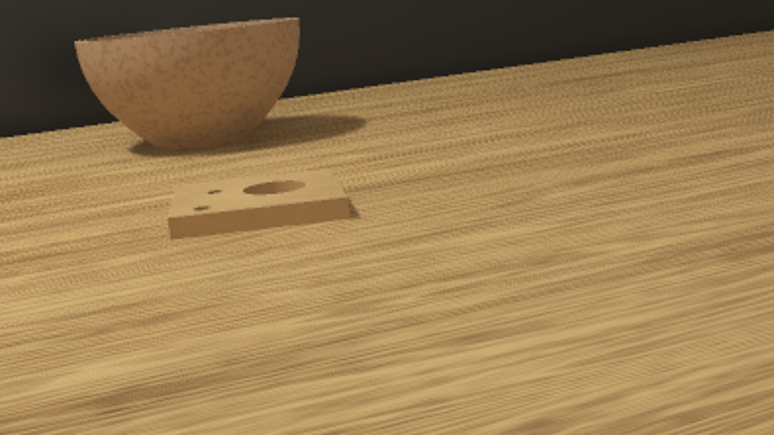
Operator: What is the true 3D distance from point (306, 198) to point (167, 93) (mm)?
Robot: roughly 216 mm
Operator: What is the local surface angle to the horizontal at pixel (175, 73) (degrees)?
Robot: roughly 73°
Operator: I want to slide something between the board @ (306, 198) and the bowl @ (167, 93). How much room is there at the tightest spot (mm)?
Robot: roughly 139 mm
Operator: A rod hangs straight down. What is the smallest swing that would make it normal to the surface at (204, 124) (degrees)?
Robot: roughly 47°
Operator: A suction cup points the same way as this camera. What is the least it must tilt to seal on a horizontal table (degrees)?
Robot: roughly 77°
